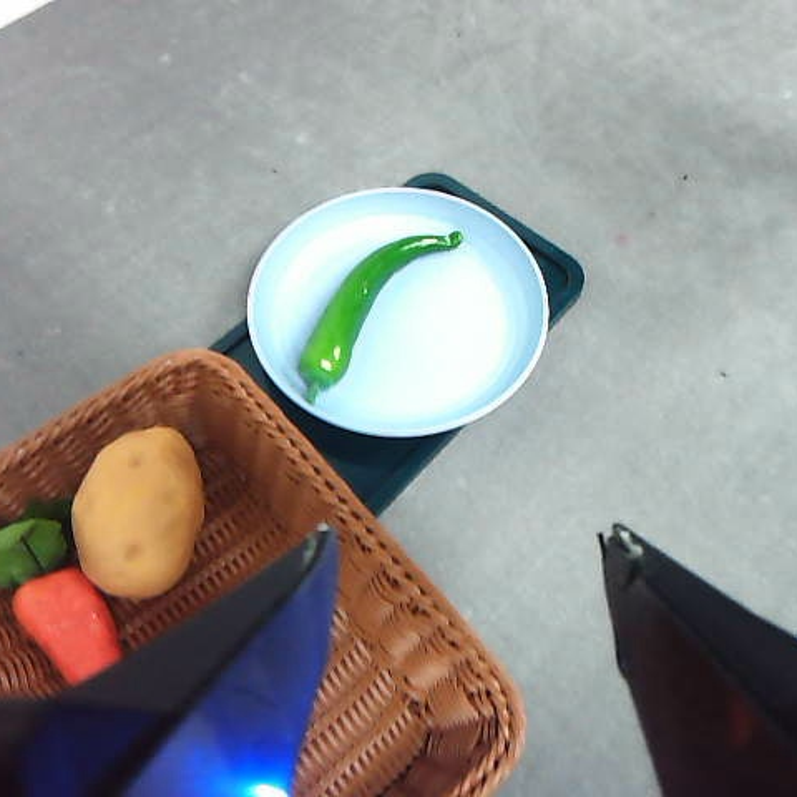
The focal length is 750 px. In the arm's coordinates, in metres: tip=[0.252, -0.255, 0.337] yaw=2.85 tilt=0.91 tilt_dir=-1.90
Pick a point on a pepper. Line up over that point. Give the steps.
Pepper: pixel (324, 357)
Spot straight below the gripper: (453, 765)
Error right in the image ≈ -0.084 m
Error up in the image ≈ 0.236 m
Image right, in the arm's axes = (cos(yaw), sin(yaw)) = (cos(2.85), sin(2.85)) = (-0.958, 0.287)
Image up, in the arm's axes = (-sin(yaw), cos(yaw)) = (-0.287, -0.958)
Move = error right × image right + error up × image up = -0.084 × (-0.958, 0.287) + 0.236 × (-0.287, -0.958) = (0.013, -0.250) m
Target = tip + move = (0.252, -0.255) + (0.013, -0.250) = (0.265, -0.505) m
Distance to move = √(0.013² + (-0.250)²) = 0.250 m
Lined up before moving (within 0.02 m)? 0.250 ≥ 0.02, so no
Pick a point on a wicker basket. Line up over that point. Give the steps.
Wicker basket: pixel (417, 714)
Spot straight below the gripper: (453, 765)
Error right in the image ≈ -0.019 m
Error up in the image ≈ 0.028 m
Image right, in the arm's axes = (cos(yaw), sin(yaw)) = (cos(2.85), sin(2.85)) = (-0.958, 0.287)
Image up, in the arm's axes = (-sin(yaw), cos(yaw)) = (-0.287, -0.958)
Move = error right × image right + error up × image up = -0.019 × (-0.958, 0.287) + 0.028 × (-0.287, -0.958) = (0.010, -0.032) m
Target = tip + move = (0.252, -0.255) + (0.010, -0.032) = (0.262, -0.287) m
Distance to move = √(0.010² + (-0.032)²) = 0.034 m
Lined up before moving (within 0.02 m)? 0.034 ≥ 0.02, so no
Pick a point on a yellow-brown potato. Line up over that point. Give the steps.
Yellow-brown potato: pixel (140, 502)
Spot straight below the gripper: (453, 765)
Error right in the image ≈ -0.161 m
Error up in the image ≈ 0.118 m
Image right, in the arm's axes = (cos(yaw), sin(yaw)) = (cos(2.85), sin(2.85)) = (-0.958, 0.287)
Image up, in the arm's axes = (-sin(yaw), cos(yaw)) = (-0.287, -0.958)
Move = error right × image right + error up × image up = -0.161 × (-0.958, 0.287) + 0.118 × (-0.287, -0.958) = (0.120, -0.159) m
Target = tip + move = (0.252, -0.255) + (0.120, -0.159) = (0.372, -0.414) m
Distance to move = √(0.120² + (-0.159)²) = 0.199 m
Lined up before moving (within 0.02 m)? 0.199 ≥ 0.02, so no
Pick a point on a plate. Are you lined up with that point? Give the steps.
Plate: pixel (450, 341)
Spot straight below the gripper: (453, 765)
Error right in the image ≈ -0.004 m
Error up in the image ≈ 0.266 m
Image right, in the arm's axes = (cos(yaw), sin(yaw)) = (cos(2.85), sin(2.85)) = (-0.958, 0.287)
Image up, in the arm's axes = (-sin(yaw), cos(yaw)) = (-0.287, -0.958)
Move = error right × image right + error up × image up = -0.004 × (-0.958, 0.287) + 0.266 × (-0.287, -0.958) = (-0.073, -0.256) m
Target = tip + move = (0.252, -0.255) + (-0.073, -0.256) = (0.179, -0.511) m
Distance to move = √((-0.073)² + (-0.256)²) = 0.266 m
Lined up (within 0.02 m)? 0.266 ≥ 0.02, so no
